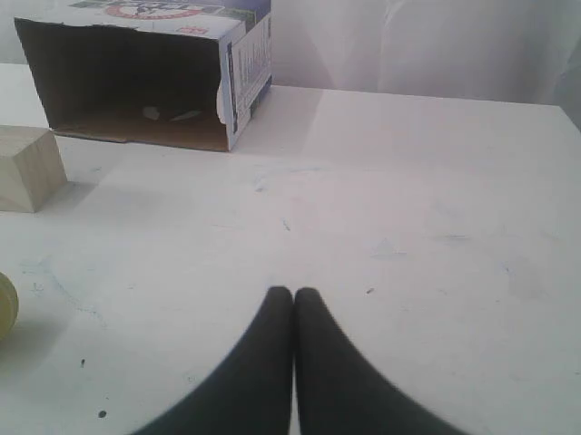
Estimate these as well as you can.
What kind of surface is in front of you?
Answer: A scuffed white flat surface
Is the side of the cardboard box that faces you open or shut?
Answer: Open
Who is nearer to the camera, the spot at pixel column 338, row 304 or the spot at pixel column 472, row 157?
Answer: the spot at pixel column 338, row 304
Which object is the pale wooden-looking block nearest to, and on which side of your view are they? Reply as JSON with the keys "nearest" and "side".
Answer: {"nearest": "cardboard box", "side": "left"}
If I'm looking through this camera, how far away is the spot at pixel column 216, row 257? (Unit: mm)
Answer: 393mm
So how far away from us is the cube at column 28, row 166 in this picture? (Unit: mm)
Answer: 435mm
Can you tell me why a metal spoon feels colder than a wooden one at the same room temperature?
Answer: Metal conducts heat away from your hand faster than wood does.
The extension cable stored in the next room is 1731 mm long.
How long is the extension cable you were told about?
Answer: 1731 mm
